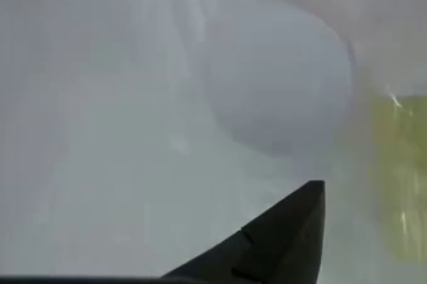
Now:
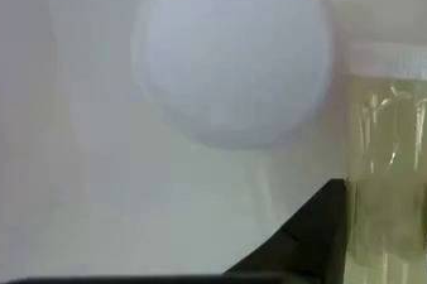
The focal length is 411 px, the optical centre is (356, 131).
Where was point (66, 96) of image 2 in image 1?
[53, 105]
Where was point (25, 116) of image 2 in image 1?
[15, 124]
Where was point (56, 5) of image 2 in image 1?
[43, 23]
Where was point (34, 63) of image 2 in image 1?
[23, 76]
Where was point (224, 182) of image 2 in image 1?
[201, 180]
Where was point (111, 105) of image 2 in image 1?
[96, 113]
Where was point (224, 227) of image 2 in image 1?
[202, 221]
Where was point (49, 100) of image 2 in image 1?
[38, 109]
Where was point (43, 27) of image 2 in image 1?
[31, 43]
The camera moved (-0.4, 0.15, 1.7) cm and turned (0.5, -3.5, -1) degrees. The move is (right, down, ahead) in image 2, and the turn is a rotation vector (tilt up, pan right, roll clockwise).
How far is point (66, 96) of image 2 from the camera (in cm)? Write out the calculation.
In image 1: (53, 105)
Lens distortion: small
Corrected for the turn = (53, 105) rotated by (-0.5, 3.5, 1) degrees = (91, 105)
Disparity in x = 91 − 66 = 25 px
Pixels from centre = 91 − 356 = -265 px
Depth = (focal length × move right − pixels from centre × move ahead) / disparity = (411 × (-0.4) − (-265) × 1.7) / 25 = (-164.4 − (-450.5)) / 25 = 286.1 / 25 = 11.4 cm
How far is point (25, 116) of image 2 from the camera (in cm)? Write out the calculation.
In image 1: (15, 124)
Lens distortion: too large to triangulate
Depth by eye ≈ 11.7 cm
